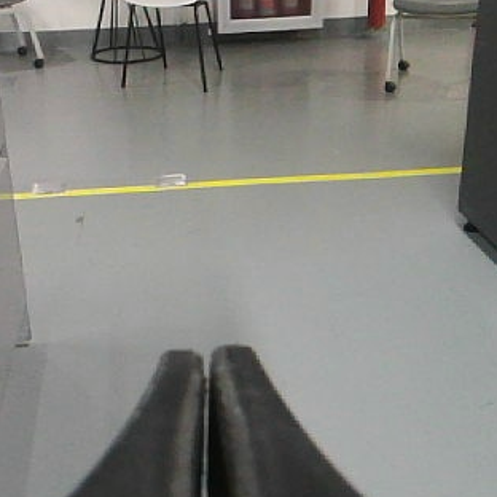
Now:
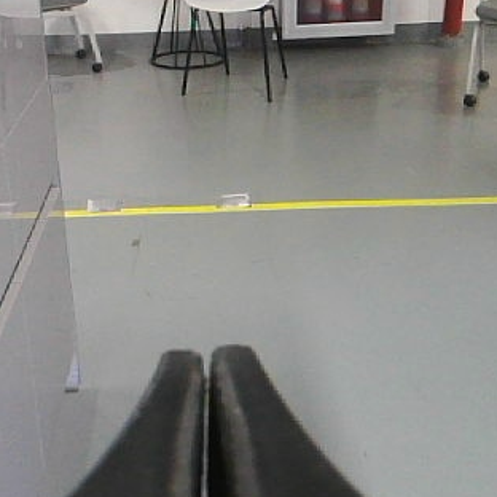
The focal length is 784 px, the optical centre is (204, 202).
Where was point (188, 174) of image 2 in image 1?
[128, 158]
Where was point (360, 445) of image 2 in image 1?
[281, 376]
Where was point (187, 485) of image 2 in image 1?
on the gripper
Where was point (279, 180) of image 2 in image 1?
[213, 161]
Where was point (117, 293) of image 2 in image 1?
[63, 263]
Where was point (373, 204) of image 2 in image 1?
[299, 179]
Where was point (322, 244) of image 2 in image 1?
[252, 215]
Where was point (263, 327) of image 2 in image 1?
[197, 286]
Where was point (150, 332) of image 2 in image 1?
[94, 294]
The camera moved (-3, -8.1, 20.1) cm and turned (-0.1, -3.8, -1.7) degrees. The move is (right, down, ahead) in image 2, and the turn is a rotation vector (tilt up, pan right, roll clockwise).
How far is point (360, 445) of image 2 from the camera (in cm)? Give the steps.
Same point in image 1: (281, 376)
Lens distortion: small
Without the rotation = (281, 376) rotated by (0.1, 3.8, 1.7) degrees = (329, 379)
Shift in y = 379 - 445 = -66 px
Pixels from centre = 379 - 202 = 177 px
Depth = (focal length * move down - pixels from centre * move ahead) / shift = (784 * (-8.1) - 177 * 20.1) / (-66) = (-6350.4 - 3557.7) / (-66) = -9908.1 / (-66) = 150.1 cm
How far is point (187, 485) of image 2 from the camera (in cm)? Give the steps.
Same point in image 1: it moves with the camera, so can't triangulate
Estimated depth: about 8.0 cm
